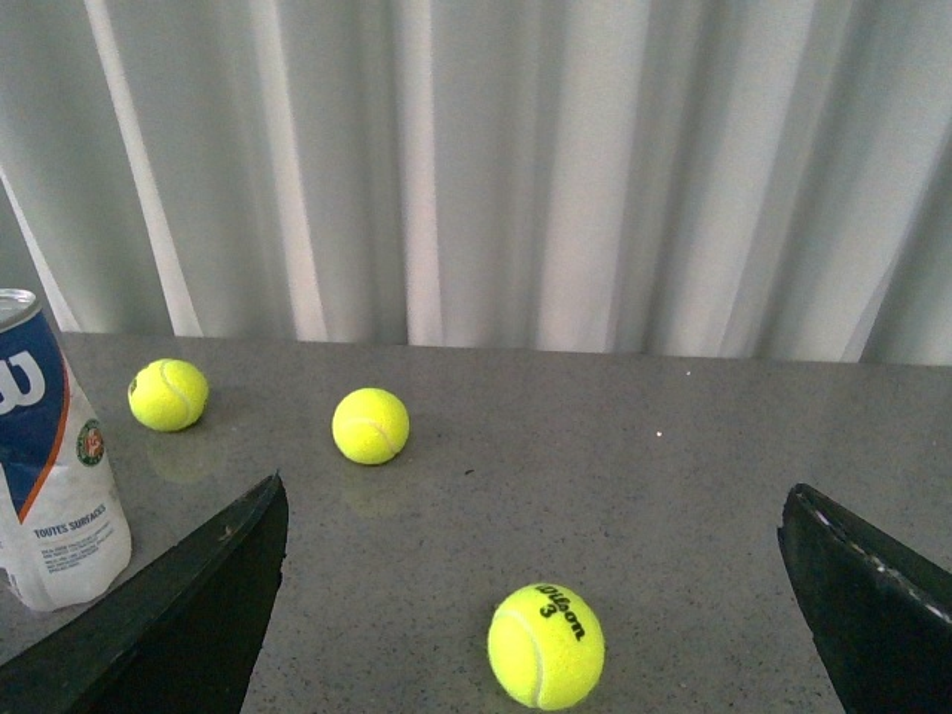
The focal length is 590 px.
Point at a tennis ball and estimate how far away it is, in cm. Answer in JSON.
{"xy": [546, 647], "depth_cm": 31.5}
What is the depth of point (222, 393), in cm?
62.2
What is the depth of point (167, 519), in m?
0.47
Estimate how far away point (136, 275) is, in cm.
71.9
